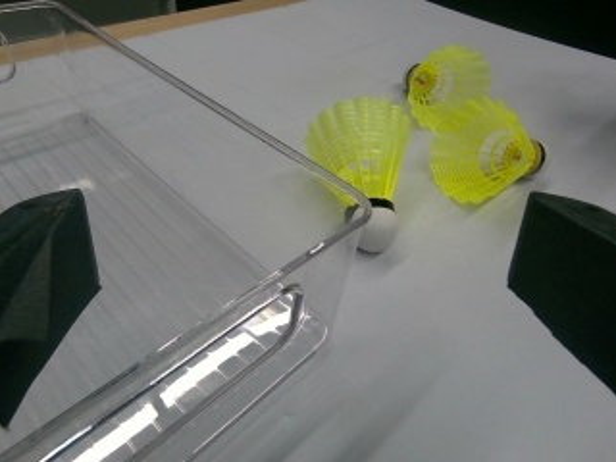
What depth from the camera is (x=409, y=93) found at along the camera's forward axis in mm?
330

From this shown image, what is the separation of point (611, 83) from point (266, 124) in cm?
38.7

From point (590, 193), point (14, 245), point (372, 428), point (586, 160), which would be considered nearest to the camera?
point (14, 245)

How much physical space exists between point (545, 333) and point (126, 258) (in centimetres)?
21.0

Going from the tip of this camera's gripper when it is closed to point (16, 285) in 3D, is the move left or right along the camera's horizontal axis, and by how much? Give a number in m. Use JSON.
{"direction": "left", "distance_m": 0.042}

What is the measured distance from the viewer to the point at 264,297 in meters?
0.113

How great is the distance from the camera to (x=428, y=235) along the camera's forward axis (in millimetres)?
250

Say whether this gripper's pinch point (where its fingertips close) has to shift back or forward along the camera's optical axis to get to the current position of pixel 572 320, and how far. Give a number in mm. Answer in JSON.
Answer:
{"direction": "back", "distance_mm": 31}

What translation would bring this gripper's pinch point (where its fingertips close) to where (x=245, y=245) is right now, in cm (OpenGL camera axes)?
(-3.2, -1.2, -11.7)

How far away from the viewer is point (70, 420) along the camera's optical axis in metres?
0.085

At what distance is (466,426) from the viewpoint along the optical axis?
0.168 m

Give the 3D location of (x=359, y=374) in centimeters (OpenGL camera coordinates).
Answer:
(2.1, -6.1, -17.9)

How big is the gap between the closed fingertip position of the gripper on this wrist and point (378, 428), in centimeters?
10.2

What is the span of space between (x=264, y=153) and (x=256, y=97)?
0.204 metres

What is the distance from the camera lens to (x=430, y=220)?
0.852ft

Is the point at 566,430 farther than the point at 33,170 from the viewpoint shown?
No

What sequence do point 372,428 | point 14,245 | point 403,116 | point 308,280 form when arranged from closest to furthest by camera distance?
point 14,245 < point 308,280 < point 372,428 < point 403,116

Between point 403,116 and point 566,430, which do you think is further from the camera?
point 403,116

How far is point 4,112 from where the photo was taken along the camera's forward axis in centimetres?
28.8

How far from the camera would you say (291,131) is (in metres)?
0.316

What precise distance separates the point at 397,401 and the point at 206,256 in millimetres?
114

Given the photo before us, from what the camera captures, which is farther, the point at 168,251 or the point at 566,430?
the point at 168,251

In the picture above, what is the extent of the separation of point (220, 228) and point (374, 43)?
0.349 m

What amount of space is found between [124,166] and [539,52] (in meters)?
0.503

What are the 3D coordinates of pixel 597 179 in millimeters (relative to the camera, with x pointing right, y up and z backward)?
(211, 37, -316)

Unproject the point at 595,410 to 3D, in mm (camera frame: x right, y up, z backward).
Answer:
(120, -75, -181)

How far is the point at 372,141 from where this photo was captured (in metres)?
0.235
